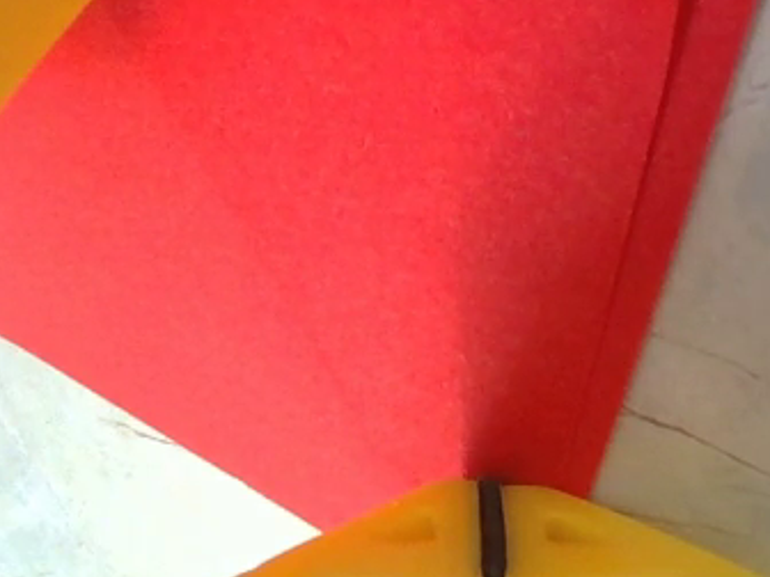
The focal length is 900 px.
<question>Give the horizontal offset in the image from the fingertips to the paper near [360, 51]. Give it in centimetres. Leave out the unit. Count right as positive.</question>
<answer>-1.2</answer>
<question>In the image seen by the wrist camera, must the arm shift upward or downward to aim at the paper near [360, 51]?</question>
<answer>up</answer>
